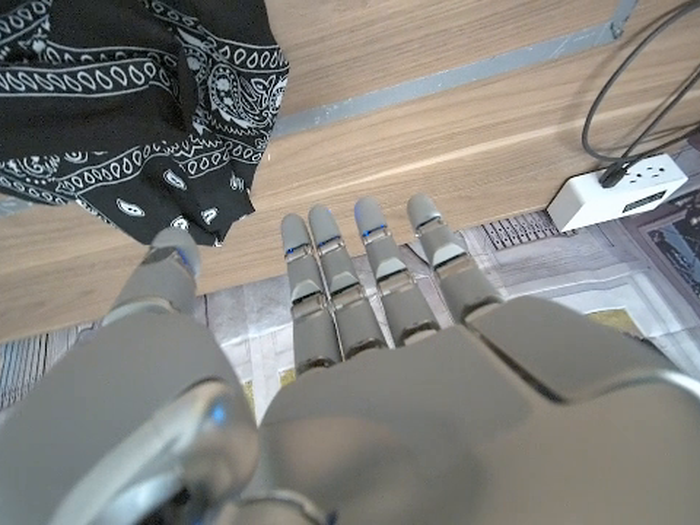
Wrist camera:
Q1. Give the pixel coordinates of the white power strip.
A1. (620, 185)

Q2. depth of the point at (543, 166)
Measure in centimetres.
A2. 46.7 cm

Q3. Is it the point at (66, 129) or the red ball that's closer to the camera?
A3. Not in the image

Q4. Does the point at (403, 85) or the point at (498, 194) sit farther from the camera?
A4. The point at (498, 194)

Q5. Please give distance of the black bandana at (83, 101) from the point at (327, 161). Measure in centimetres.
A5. 22.1 cm

